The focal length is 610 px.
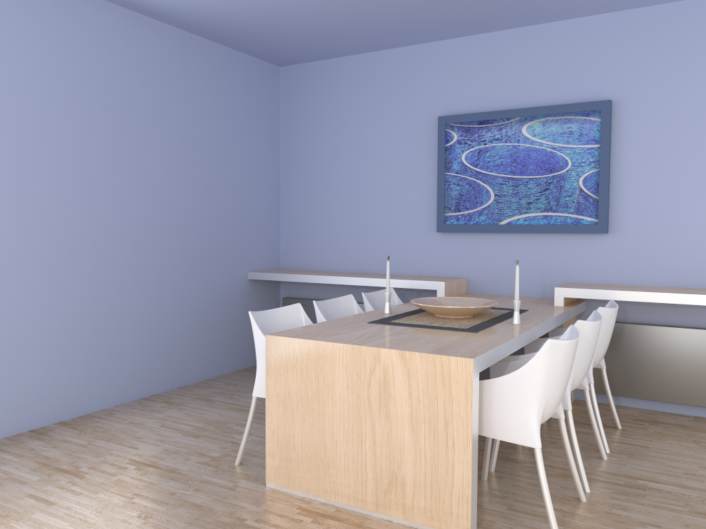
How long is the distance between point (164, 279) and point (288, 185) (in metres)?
1.60

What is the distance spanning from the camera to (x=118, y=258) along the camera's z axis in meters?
4.15

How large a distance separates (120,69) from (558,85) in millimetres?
3038

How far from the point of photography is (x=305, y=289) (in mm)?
5561

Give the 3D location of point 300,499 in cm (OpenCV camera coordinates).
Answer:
(-24, 105, 273)

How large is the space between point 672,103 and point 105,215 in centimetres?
380

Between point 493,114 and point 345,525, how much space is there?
317 cm

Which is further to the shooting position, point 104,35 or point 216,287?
point 216,287

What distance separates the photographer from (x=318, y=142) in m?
5.42

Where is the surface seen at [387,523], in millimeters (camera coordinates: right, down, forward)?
(143, 1065, 2514)

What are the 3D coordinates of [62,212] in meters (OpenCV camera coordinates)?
(-1.80, -0.32, 3.78)

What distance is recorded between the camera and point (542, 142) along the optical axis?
4.37 m

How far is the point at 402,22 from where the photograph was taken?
4.38m

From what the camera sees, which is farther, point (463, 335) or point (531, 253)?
point (531, 253)

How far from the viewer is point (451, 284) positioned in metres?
4.49

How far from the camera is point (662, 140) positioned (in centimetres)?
404

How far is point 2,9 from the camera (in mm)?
3429

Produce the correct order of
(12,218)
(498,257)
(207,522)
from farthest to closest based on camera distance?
(498,257) → (12,218) → (207,522)

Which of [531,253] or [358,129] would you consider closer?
[531,253]

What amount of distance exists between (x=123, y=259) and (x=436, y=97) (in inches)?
104

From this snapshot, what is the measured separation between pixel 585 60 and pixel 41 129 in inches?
141

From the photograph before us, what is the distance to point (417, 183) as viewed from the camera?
4950 mm

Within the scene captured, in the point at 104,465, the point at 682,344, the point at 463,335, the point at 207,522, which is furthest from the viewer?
the point at 682,344
